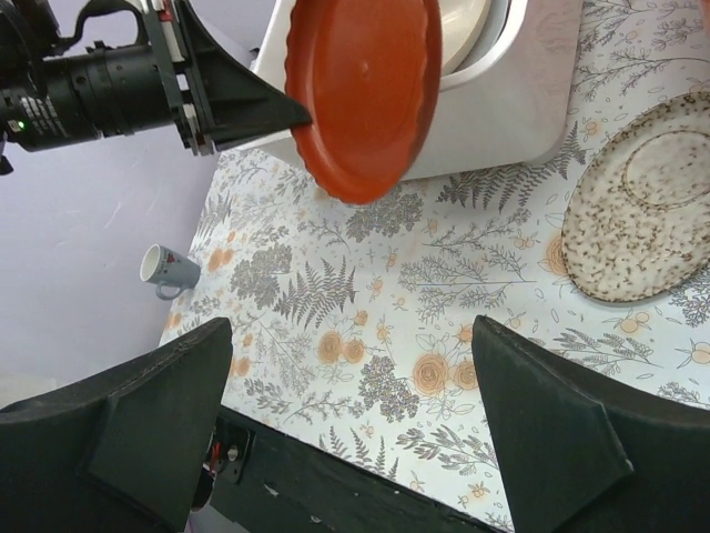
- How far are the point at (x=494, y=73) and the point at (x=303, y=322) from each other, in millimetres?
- 389 millimetres
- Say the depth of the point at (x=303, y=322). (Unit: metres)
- 0.581 metres
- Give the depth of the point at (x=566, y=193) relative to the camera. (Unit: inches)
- 15.6 inches
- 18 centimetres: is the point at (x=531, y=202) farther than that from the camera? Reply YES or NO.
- YES
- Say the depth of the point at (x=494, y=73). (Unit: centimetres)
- 28.9 centimetres
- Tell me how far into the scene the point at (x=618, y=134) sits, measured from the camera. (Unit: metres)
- 0.365 metres
